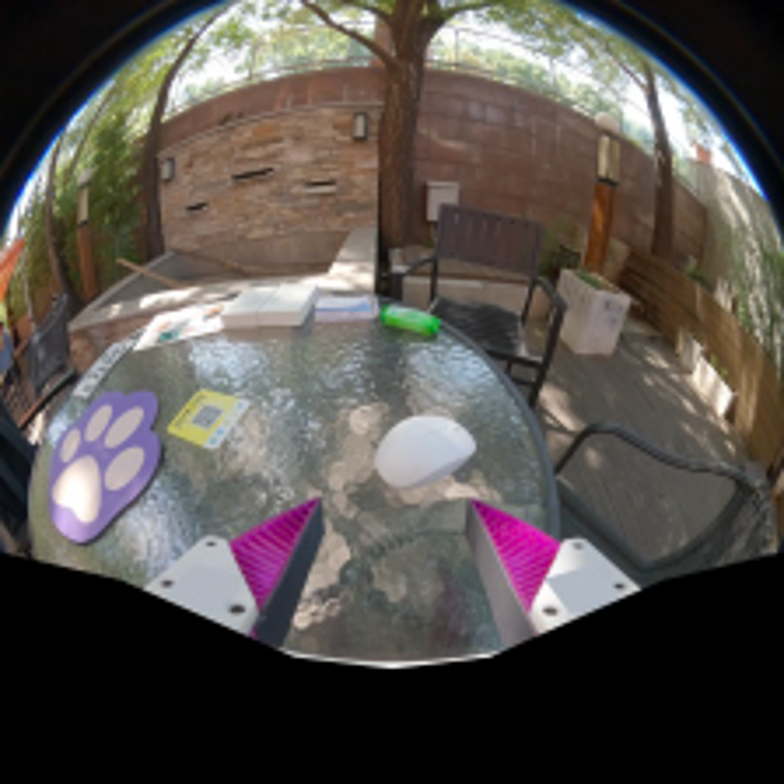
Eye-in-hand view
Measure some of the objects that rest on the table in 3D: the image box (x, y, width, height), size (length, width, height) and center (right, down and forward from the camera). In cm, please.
- white computer mouse: [374, 416, 102, 74], [8.6, 4.8, 3.8], [2.9, 5.5, 26.5] cm

